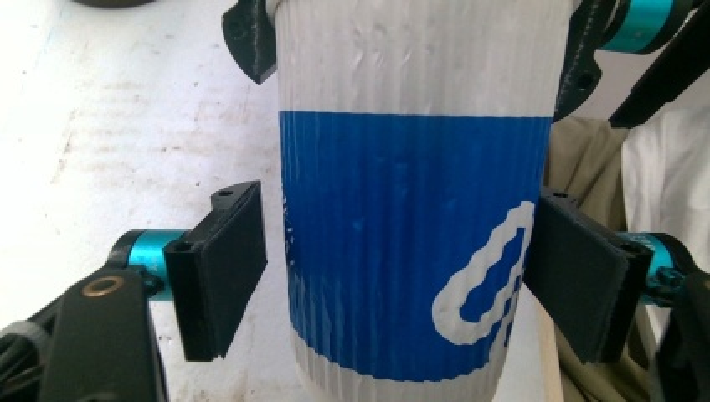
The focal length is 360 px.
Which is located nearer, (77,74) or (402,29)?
(402,29)

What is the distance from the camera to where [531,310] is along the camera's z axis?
186 millimetres

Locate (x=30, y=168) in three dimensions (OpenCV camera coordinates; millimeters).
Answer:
(-183, -18, 203)

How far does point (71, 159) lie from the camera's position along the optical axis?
206 mm

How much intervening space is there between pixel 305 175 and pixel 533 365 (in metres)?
0.170

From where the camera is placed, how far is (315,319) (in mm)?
74

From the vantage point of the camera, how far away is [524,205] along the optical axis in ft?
0.224

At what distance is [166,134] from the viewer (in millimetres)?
213

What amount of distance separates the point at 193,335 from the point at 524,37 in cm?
7.9

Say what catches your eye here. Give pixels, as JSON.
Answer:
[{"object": "blue band", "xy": [402, 235]}]

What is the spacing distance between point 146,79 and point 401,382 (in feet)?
0.780

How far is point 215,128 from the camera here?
0.216 m

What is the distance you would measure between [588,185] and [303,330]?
0.978ft

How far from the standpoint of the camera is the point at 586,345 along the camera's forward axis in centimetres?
6.5

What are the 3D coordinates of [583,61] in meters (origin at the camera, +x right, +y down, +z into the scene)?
(0.056, -0.034, 0.089)

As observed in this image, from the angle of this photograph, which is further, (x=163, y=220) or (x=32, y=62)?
(x=32, y=62)

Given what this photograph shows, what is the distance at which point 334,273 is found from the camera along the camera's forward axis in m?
0.067
